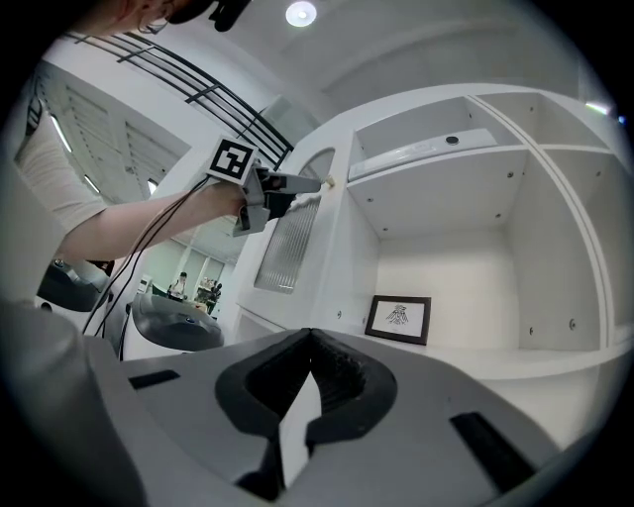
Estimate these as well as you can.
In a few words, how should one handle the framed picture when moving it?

Hold it by the frame's edges.

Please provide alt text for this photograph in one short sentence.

A person holds a gripper device to the door of a white cabinet, seen from above another gripper's jaws.

Please tell me whether point (354, 166) or point (302, 117) is farther from the camera.

point (302, 117)

What's the camera depth reading for the knob located at (327, 184)? Use m.

0.355 meters

What depth would a depth sensor at the camera report for point (438, 256)? Use m.

0.334 meters

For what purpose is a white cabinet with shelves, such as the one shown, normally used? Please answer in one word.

Storage

Report the depth value at point (181, 262). Use m.

4.766 meters

